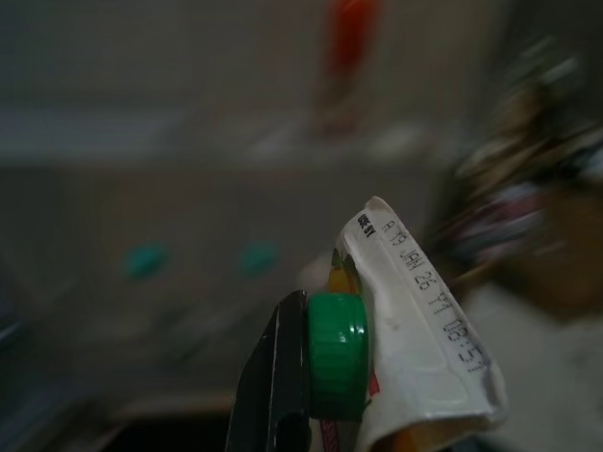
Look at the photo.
the green-capped carton at (406, 331) camera distance: 76 mm
distance camera to the spot at (351, 386): 79 mm
lens-to-spot at (495, 402) distance: 61 mm
depth at the spot at (452, 433): 63 mm
camera range to the spot at (383, 381): 72 mm
spatial distance the spot at (450, 417) to the spot at (495, 402): 7 mm
the spot at (450, 417) depth estimate: 62 mm
